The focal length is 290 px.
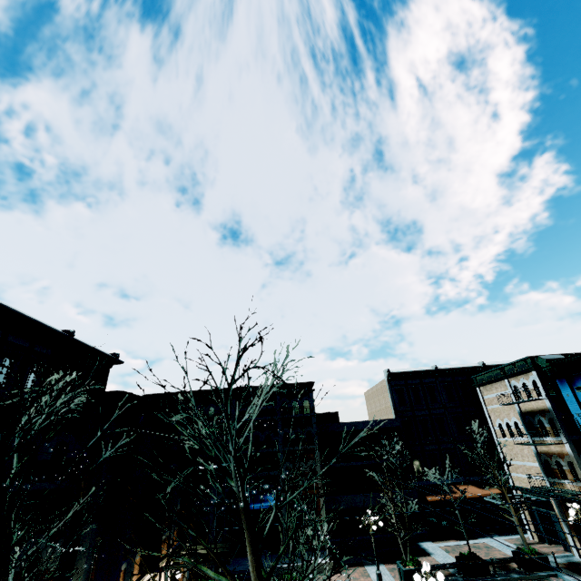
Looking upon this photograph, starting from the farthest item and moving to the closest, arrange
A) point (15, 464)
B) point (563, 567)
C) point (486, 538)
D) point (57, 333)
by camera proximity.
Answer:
point (486, 538)
point (563, 567)
point (57, 333)
point (15, 464)

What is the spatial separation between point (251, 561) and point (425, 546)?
81.3 feet

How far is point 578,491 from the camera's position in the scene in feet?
58.6

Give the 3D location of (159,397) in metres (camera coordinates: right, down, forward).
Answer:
(-11.91, 9.68, 26.38)

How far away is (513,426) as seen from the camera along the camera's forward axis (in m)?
22.9

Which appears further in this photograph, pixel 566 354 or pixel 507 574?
pixel 566 354

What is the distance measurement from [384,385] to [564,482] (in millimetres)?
17275

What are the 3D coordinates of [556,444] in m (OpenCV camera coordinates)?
(16.71, 9.68, 18.28)

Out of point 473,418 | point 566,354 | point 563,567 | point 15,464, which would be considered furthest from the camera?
point 473,418

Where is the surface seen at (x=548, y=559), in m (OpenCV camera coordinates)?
(15.14, 15.78, 17.03)

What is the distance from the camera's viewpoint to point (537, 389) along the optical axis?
811 inches

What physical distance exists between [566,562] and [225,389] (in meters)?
25.6

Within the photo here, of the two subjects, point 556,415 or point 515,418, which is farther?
point 515,418

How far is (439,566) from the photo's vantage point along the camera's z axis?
1748 centimetres

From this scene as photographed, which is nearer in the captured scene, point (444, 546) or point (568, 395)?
point (568, 395)

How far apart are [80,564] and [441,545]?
983 inches

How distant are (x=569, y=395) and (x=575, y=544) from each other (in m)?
9.69

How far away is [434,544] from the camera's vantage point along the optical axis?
22312mm

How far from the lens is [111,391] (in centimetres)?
1030

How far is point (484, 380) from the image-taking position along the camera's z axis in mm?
25891

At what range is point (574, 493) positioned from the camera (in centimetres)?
1753

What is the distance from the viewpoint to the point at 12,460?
31.4ft

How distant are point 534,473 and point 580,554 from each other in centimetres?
438
